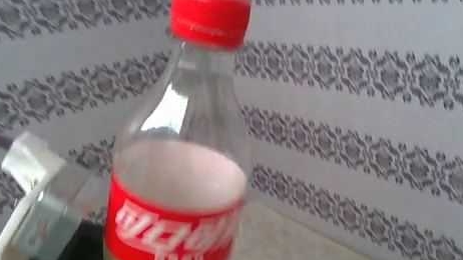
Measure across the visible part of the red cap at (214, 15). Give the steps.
Physical span ~ 2.9 cm
Endpoints: (171, 7), (248, 23)
Span in pixels = sqrt((248 - 171)**2 + (23 - 7)**2) = 79 px
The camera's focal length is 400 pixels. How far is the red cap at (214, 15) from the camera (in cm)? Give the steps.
Distance from the camera = focal length * physical span / span in pixels = 400 * 2.9 / 79 = 14.7 cm
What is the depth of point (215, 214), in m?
0.18
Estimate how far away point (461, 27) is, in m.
0.48
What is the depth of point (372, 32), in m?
0.57
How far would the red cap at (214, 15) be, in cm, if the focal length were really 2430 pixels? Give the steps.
Distance from the camera = focal length * physical span / span in pixels = 2430 * 2.9 / 79 = 89.2 cm
